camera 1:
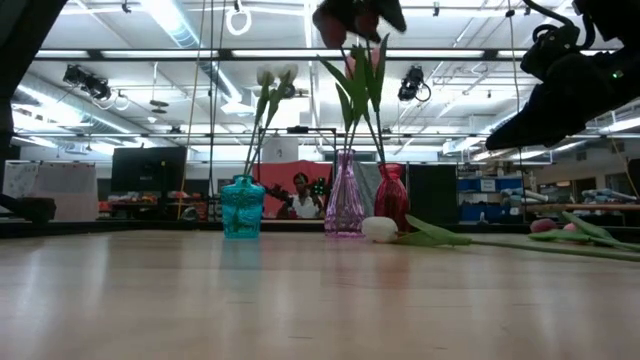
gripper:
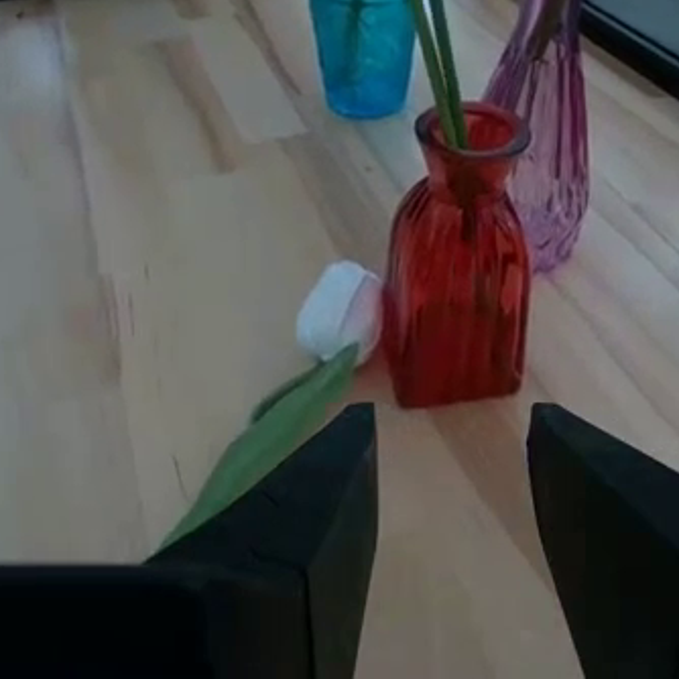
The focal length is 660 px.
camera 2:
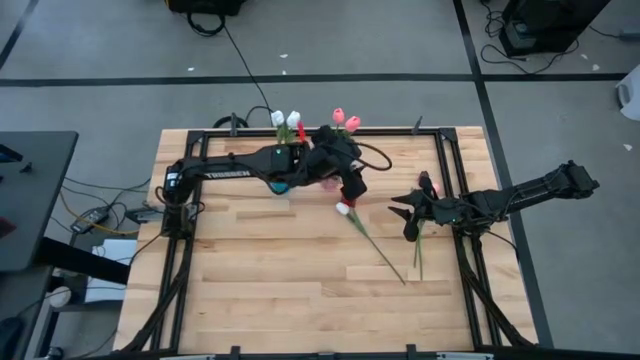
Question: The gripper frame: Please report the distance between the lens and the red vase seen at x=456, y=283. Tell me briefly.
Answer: Close to 0.234 metres.

